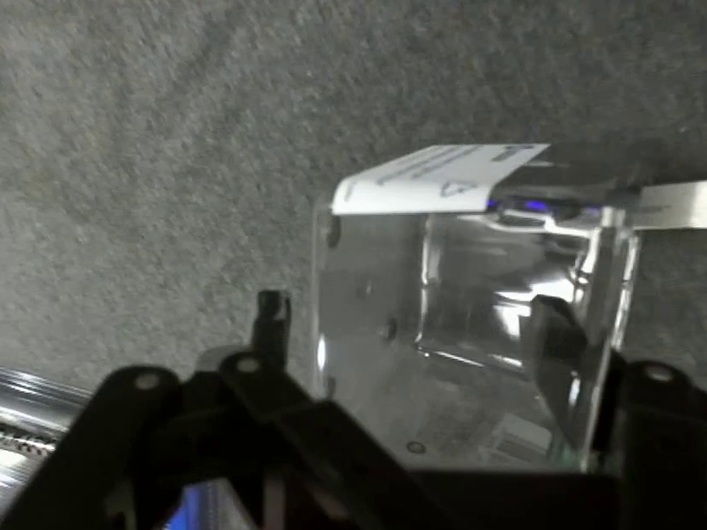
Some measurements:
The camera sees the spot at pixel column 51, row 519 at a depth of 3.1in.
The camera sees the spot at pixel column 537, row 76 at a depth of 8.4in.
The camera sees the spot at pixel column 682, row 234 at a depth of 8.3in.
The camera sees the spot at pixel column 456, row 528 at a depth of 2.9in.
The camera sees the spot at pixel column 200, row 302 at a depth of 11.3in.
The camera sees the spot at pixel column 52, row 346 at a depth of 12.9in.
